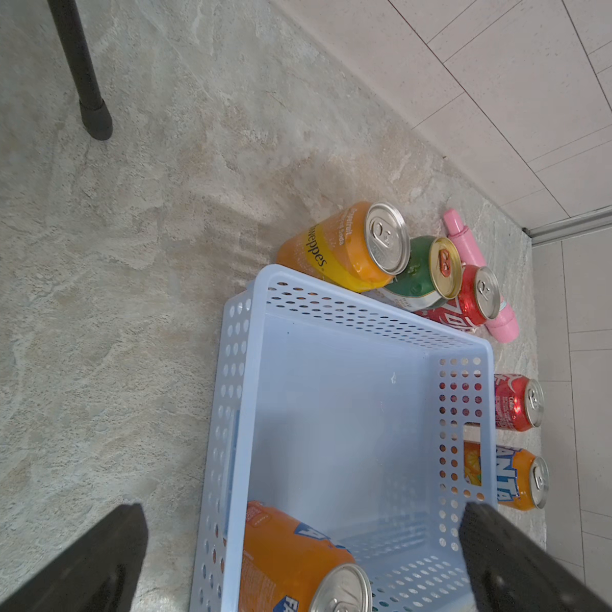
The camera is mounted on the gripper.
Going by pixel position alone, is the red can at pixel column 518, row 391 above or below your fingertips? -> Above.
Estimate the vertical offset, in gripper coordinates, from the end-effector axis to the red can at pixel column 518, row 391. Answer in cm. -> down 15.9
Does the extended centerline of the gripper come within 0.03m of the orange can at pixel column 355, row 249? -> No.
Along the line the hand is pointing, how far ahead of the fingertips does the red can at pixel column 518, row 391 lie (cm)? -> 25.6
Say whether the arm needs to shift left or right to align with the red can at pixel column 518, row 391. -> right
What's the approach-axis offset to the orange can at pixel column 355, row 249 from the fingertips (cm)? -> 18.2
